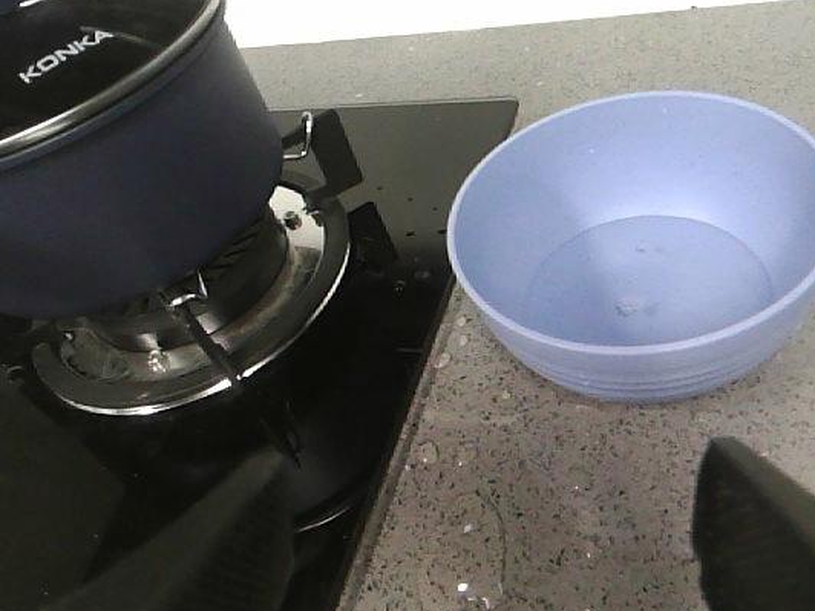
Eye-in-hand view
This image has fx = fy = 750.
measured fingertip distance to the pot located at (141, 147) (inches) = 9
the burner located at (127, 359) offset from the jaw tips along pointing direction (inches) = 10
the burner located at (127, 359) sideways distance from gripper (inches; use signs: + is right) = -7
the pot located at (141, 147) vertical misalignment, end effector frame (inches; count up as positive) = 1
